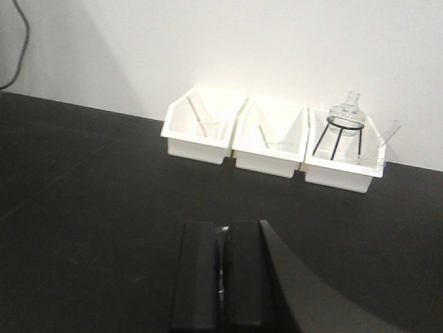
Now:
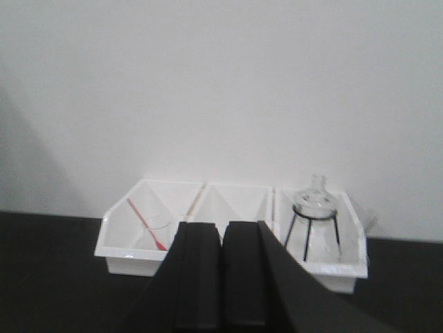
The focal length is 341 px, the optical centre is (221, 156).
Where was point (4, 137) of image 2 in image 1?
[75, 34]
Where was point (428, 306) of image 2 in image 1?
[425, 205]
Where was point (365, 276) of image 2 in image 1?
[380, 176]
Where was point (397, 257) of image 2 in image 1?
[404, 174]
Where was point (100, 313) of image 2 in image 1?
[165, 176]
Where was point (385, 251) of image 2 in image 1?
[395, 169]
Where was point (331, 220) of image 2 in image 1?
[358, 132]
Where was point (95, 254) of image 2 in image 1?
[162, 134]
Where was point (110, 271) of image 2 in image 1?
[169, 152]
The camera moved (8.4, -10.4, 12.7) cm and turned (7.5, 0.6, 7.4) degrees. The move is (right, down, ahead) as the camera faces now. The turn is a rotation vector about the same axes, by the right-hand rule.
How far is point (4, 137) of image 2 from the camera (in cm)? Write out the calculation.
Same point in image 1: (75, 34)
Lens distortion: small
With the camera's turn undone = (75, 34) rotated by (-7.5, -0.6, -7.4) degrees = (64, 101)
Parallax in x = 64 - 4 = 60 px
Pixels from centre = 64 - 221 = -157 px
Depth = (focal length * move right - pixels from centre * move ahead) / parallax = (341 * 8.4 - (-157) * 12.7) / 60 = (2864.4 - (-1993.9)) / 60 = 4858.3 / 60 = 81.0 cm
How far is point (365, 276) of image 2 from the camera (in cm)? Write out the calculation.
Same point in image 1: (380, 176)
Lens distortion: small
With the camera's turn undone = (380, 176) rotated by (-7.5, -0.6, -7.4) degrees = (382, 200)
Parallax in y = 200 - 276 = -76 px
Pixels from centre = 200 - 156 = 44 px
Depth = (focal length * move down - pixels from centre * move ahead) / parallax = (341 * (-10.4) - 44 * 12.7) / (-76) = (-3546.4 - 558.8) / (-76) = -4105.2 / (-76) = 54.0 cm
